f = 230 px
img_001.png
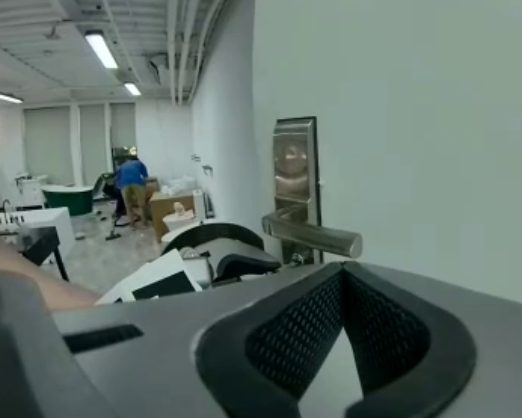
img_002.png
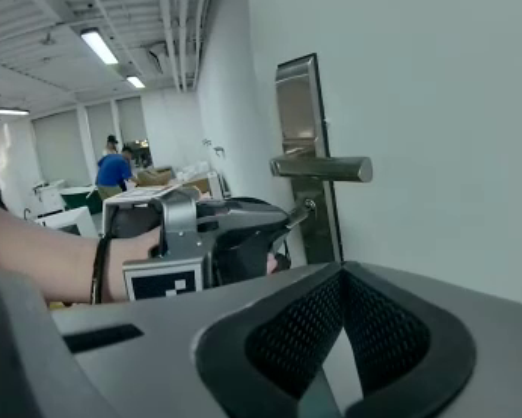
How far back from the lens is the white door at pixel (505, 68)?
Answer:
8.0 centimeters
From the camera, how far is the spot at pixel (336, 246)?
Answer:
31.2 centimeters
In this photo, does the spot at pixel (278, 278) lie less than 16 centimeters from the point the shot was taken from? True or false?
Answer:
true
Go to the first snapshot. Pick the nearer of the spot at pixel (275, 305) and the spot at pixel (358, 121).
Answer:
the spot at pixel (275, 305)
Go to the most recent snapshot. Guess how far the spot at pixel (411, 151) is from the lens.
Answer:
17.5 centimeters
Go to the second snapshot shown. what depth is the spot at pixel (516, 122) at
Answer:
9.0 centimeters
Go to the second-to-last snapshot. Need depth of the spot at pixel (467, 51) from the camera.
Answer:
10.3 centimeters
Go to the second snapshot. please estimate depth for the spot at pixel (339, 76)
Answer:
20.4 centimeters
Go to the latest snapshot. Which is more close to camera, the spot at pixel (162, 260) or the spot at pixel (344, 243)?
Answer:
the spot at pixel (162, 260)
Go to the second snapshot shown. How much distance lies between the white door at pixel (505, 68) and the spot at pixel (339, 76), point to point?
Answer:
16.2 centimeters
